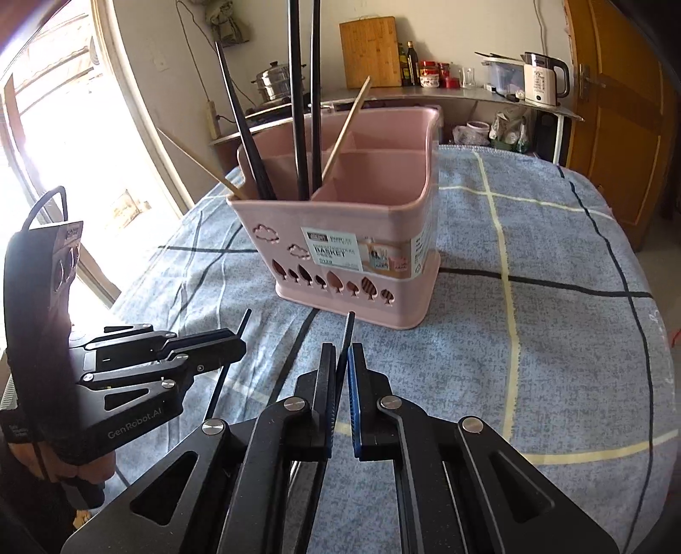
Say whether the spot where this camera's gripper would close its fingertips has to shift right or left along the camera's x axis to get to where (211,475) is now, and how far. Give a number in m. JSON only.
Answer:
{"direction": "left", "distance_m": 0.032}

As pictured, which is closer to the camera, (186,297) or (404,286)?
(404,286)

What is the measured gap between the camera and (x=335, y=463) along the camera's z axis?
0.141m

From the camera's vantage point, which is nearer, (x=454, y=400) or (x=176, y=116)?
(x=454, y=400)

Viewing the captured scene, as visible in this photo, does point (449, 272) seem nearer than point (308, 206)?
No

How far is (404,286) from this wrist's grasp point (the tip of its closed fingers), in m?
0.067

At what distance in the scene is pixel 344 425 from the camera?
0.157 metres

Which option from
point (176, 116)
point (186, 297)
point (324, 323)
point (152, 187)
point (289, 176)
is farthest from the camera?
point (152, 187)

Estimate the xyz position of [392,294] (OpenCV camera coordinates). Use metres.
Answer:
(0.037, 0.006, 0.179)

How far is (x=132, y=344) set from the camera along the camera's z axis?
0.132 m

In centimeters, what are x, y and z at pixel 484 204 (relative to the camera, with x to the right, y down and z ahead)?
(17.8, -10.0, 27.6)

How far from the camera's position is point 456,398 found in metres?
0.150

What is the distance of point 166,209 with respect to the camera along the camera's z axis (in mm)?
1254

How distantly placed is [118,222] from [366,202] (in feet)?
13.685

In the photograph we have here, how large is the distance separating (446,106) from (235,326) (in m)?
1.452

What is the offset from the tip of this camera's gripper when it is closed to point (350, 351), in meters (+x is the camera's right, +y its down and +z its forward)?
(0.004, -0.008, -0.016)

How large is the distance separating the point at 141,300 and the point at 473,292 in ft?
1.377

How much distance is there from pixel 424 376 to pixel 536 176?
36.5 cm

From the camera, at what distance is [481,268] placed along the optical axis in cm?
21.4

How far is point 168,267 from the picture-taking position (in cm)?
33.8

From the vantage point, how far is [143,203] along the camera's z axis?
2780 mm

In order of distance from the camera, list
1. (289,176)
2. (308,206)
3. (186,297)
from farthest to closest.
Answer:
(186,297) → (289,176) → (308,206)

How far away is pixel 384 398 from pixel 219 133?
5.131 feet

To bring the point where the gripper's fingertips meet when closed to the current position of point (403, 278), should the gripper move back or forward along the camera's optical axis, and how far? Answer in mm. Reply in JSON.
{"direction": "forward", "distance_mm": 31}

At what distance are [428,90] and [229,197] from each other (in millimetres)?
1186

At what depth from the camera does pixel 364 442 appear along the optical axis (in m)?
0.064

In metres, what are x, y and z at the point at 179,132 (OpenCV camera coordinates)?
(-0.812, -0.780, 0.980)
